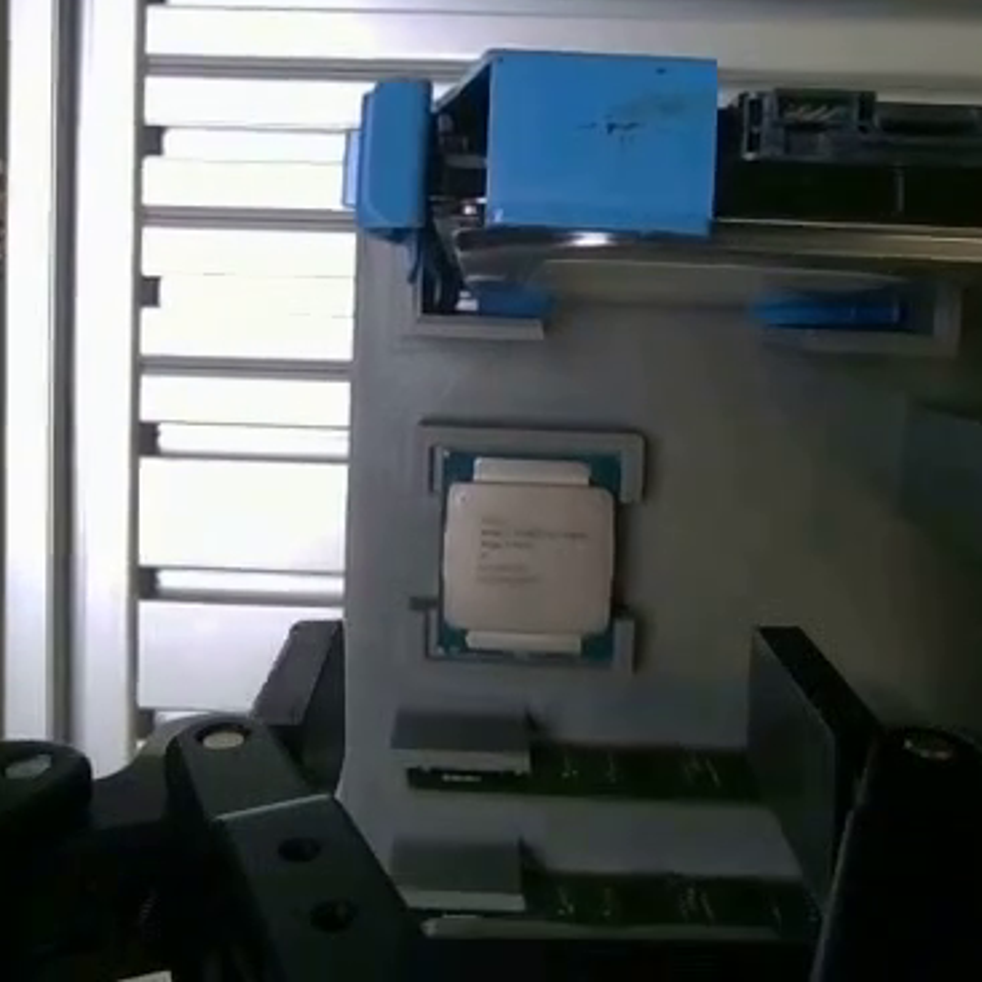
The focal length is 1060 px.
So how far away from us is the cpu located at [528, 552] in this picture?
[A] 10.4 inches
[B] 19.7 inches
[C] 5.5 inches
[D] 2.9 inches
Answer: [A] 10.4 inches
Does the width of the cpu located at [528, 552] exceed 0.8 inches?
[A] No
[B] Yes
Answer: [B] Yes
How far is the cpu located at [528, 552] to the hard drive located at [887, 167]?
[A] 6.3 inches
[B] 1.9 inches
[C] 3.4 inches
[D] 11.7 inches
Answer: [A] 6.3 inches
